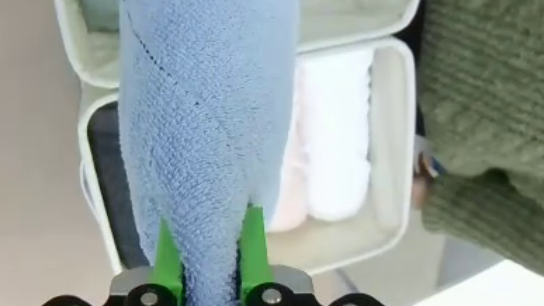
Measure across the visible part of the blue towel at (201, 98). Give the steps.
Actual span ≈ 5.0 cm
Opposite edges: (121, 96), (291, 102)
Span in the image = √((291 - 121)² + (102 - 96)²) = 170 px
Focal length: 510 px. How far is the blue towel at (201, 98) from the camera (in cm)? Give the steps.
Depth = focal length · actual span / span in the image = 510 · 5.0 / 170 = 15.0 cm
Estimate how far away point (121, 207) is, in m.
0.43
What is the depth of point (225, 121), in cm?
13.5
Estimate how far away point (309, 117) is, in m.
0.48
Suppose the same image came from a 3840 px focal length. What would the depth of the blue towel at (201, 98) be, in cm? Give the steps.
Depth = focal length · actual span / span in the image = 3840 · 5.0 / 170 = 112.9 cm
